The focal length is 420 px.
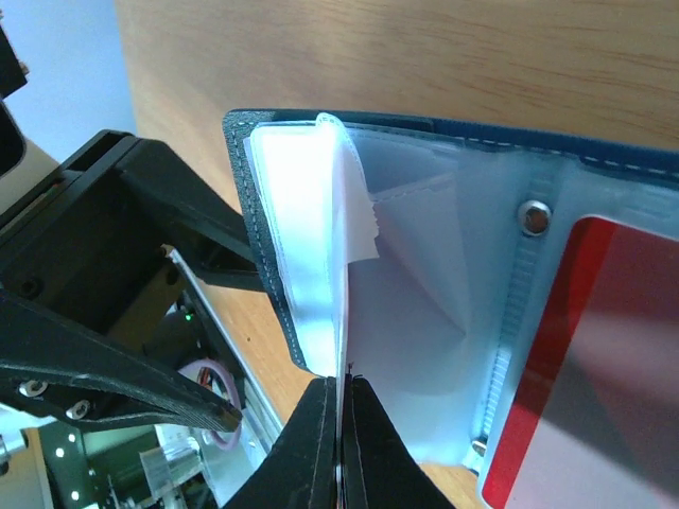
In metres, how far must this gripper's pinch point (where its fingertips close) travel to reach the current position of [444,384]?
0.04

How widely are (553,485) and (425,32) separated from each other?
0.13m

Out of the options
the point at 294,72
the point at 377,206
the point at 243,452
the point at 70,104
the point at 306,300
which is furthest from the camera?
the point at 70,104

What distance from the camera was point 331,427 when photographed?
0.07m

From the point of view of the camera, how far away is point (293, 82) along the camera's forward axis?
18.0cm

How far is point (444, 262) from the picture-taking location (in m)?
0.10

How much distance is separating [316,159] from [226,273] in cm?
8.9

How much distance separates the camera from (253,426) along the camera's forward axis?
398mm

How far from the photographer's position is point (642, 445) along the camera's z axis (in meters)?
0.09

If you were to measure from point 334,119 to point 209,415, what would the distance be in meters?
0.08

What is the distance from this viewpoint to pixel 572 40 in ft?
0.28

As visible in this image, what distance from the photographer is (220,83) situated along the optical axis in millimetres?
251

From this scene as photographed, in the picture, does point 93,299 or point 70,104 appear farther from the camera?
point 70,104

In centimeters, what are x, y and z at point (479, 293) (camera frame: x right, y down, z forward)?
(3.6, 1.0, 10.4)

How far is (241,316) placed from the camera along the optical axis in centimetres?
33.9

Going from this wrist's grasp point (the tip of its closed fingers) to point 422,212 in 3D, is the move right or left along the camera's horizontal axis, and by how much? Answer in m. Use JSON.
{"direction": "right", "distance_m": 0.019}

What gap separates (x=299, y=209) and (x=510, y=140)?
53mm

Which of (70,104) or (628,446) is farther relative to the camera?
(70,104)

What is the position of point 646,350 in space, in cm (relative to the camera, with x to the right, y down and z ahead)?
(6.1, 1.9, 8.1)

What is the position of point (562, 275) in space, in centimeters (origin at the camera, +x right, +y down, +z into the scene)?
(4.8, 0.5, 8.8)

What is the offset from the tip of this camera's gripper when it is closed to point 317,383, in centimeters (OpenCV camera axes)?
(-0.4, -0.7, -1.0)

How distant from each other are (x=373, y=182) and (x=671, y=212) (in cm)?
5.6

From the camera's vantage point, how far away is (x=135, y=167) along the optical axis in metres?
0.15

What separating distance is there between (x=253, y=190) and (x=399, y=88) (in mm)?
56

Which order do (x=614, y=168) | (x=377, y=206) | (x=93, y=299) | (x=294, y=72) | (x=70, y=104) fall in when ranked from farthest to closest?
(x=70, y=104) → (x=294, y=72) → (x=93, y=299) → (x=377, y=206) → (x=614, y=168)

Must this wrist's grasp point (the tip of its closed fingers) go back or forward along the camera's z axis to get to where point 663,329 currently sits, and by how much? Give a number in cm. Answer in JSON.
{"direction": "back", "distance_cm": 1.8}

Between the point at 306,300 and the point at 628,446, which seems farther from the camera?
the point at 306,300
